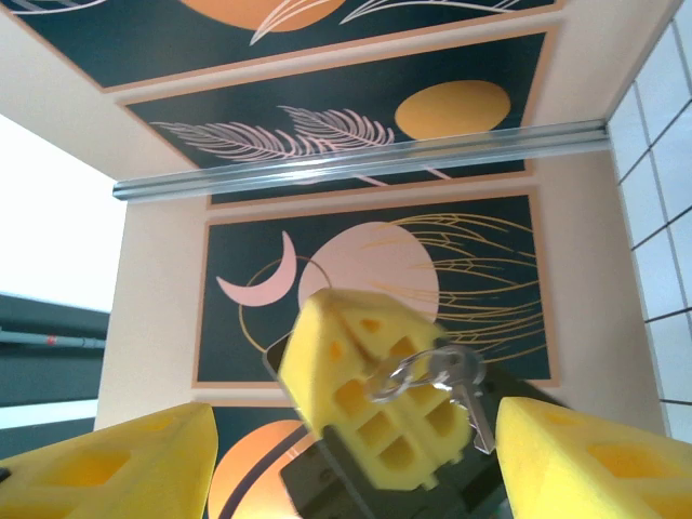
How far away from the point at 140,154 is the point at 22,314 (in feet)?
5.037

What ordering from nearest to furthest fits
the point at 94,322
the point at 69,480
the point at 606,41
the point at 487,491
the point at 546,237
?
the point at 69,480 → the point at 487,491 → the point at 606,41 → the point at 546,237 → the point at 94,322

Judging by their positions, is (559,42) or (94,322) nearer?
(559,42)

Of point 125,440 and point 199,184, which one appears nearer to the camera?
point 125,440

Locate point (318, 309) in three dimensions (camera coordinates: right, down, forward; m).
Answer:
(-0.008, 0.014, 0.127)

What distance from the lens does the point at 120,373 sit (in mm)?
829

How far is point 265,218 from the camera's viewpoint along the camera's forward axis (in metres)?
0.833

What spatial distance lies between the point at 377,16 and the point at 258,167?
0.413 metres

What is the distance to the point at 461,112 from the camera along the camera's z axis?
68.3 cm

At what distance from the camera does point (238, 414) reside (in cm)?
75.2

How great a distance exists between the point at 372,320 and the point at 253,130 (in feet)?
2.177

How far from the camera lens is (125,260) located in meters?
0.888

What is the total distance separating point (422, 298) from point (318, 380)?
0.622m

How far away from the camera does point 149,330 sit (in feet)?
2.742

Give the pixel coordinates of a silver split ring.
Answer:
[416,373]

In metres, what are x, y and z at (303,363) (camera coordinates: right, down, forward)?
(-0.013, 0.030, 0.130)

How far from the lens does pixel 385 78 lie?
1.976ft

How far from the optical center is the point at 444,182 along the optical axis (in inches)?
30.27

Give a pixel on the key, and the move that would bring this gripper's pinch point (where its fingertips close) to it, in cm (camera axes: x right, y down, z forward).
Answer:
(467, 395), offset (3.5, 0.6, 3.7)
